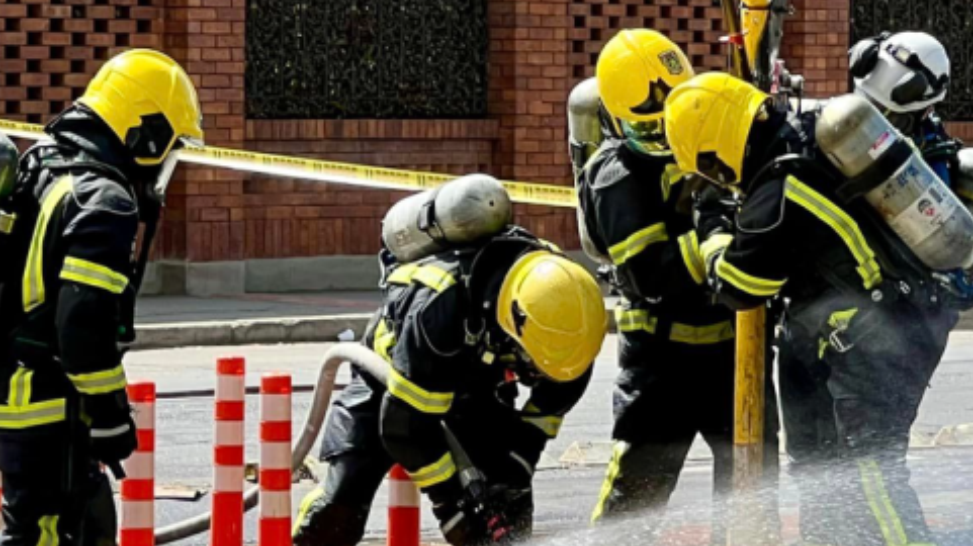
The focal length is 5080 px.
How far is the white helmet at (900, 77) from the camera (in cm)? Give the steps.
Opposite edges: (850, 69), (951, 69)
Physical size ≈ 28.8 cm
Size in the image = 951 - 850 = 101 px
Distance from the camera = focal length × physical size / size in the image = 5080 × 28.8 / 101 = 1448.6 cm
